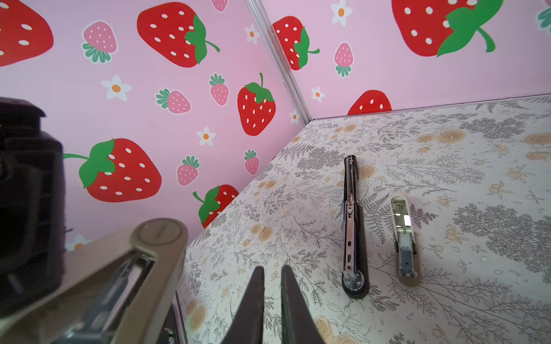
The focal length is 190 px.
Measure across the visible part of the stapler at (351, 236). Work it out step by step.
True size ≈ 28.0 cm
Opposite edges: (346, 156), (356, 298)
Apparent size = √((356 - 346)² + (298 - 156)²) = 142 px
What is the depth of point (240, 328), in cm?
6.0
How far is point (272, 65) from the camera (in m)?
0.774
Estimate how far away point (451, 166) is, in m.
0.342
